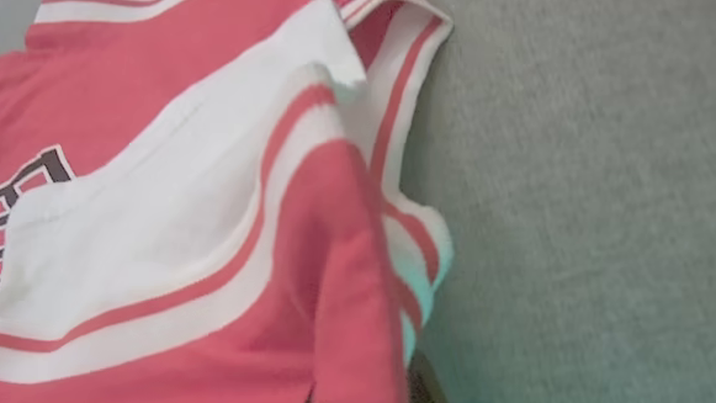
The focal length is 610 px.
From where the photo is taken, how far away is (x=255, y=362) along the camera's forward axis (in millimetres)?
133

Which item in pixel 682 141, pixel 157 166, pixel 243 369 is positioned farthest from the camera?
pixel 157 166

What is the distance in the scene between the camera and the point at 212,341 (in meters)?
0.141

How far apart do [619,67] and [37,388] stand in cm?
18.2

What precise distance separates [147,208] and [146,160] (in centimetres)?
2.2

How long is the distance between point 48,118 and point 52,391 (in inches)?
5.04

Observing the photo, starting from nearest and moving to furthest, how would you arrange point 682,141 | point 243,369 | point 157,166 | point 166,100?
point 243,369, point 682,141, point 157,166, point 166,100

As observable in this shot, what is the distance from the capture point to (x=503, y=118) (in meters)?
0.181

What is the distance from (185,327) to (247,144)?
0.164 ft

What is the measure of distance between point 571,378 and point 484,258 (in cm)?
3.8

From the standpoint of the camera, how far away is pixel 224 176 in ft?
0.537

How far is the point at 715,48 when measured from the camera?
172mm

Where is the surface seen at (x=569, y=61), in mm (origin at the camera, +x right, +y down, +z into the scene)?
(61, -40, 185)

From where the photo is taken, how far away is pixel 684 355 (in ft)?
0.425

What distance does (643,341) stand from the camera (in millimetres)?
134

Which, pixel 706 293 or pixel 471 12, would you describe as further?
pixel 471 12

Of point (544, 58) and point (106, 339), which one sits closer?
point (106, 339)

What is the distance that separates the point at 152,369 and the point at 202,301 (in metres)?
0.021

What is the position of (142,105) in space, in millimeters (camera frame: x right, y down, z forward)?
(-76, -33, 226)

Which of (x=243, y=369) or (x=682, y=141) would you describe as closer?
(x=243, y=369)

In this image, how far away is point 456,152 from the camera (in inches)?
7.06

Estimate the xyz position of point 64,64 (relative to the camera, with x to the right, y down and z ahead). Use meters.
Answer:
(-0.119, -0.054, 0.261)

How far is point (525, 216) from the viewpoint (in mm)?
161
